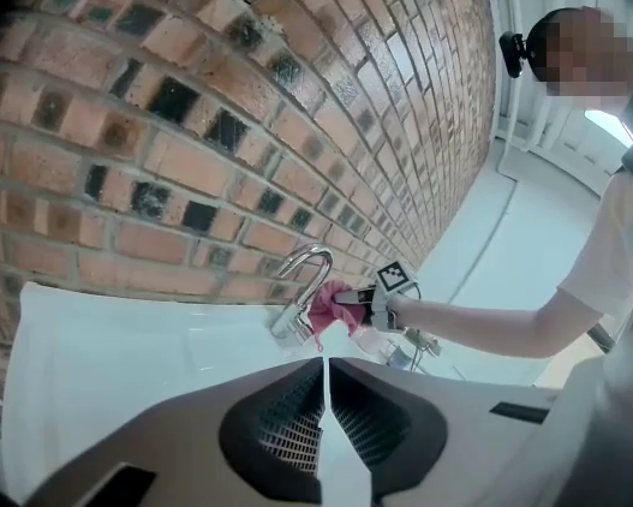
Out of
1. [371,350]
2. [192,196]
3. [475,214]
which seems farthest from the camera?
[475,214]

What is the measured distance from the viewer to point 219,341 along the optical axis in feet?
1.025

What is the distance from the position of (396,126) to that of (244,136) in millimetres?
363

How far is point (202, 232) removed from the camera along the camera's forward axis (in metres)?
0.259

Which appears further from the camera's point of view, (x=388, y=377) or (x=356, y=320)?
(x=356, y=320)

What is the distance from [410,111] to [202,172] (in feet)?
1.604

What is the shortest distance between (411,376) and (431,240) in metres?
1.407

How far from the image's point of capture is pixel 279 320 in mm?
421

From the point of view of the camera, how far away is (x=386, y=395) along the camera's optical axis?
0.055m

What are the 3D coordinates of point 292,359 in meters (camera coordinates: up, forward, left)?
(-0.261, 0.401, 0.062)

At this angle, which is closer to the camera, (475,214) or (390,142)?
(390,142)

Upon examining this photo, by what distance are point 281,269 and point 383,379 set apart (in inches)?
9.36

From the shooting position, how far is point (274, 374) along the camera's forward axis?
0.080 meters

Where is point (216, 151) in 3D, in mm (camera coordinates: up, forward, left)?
(137, 213, 134)

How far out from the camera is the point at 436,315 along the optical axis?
0.311m

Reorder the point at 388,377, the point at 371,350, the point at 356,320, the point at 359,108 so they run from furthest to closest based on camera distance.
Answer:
the point at 371,350, the point at 356,320, the point at 359,108, the point at 388,377

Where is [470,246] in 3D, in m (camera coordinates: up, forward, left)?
(0.076, 1.202, -1.264)

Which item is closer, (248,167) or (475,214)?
(248,167)

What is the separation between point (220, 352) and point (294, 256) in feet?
0.782

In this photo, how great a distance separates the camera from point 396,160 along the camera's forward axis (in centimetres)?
44.8

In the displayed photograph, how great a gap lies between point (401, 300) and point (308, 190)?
0.299 m

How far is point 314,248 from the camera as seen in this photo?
1.015 feet

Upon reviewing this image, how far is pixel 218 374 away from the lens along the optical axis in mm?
264
